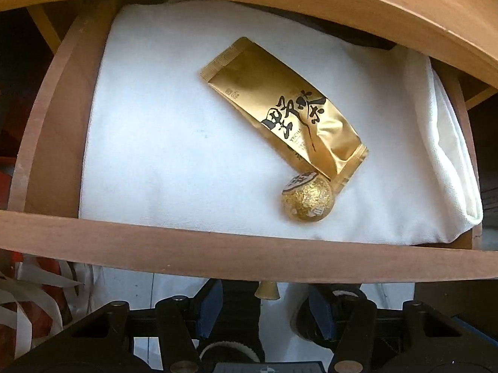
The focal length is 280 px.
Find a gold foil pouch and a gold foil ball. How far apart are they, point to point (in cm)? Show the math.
Gold foil pouch: pixel (307, 130), depth ≈ 20.9 cm
Gold foil ball: pixel (307, 198), depth ≈ 20.2 cm
Offset across the image ≈ 5.4 cm
Depth offset = 20.9 - 20.2 = 0.7 cm
Straight-line distance = √(offset across the image² + depth offset²) = √(5.4² + 0.7²) = 5.4 cm
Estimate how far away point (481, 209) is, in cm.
16.3
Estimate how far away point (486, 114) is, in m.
0.245
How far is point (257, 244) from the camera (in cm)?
8.9
